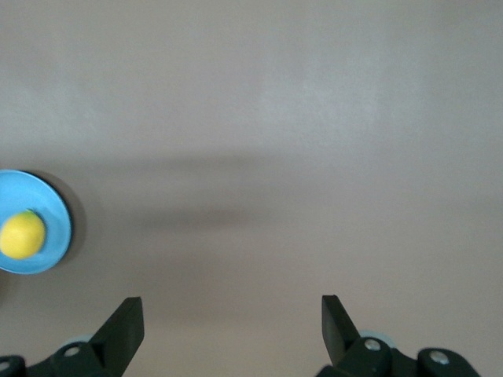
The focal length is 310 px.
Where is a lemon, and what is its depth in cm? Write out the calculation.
Location: (23, 232)
Edge pixels: (22, 212), (22, 258)
Span in pixels = 258 - 212 = 46 px
Actual span ≈ 8.2 cm
Distance = focal length · actual span / span in pixels = 310 · 8.2 / 46 = 55.3 cm
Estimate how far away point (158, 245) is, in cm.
57.2
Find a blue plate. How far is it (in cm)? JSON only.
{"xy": [23, 192], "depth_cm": 56.2}
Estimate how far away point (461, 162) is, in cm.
51.1
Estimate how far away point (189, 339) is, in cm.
60.4
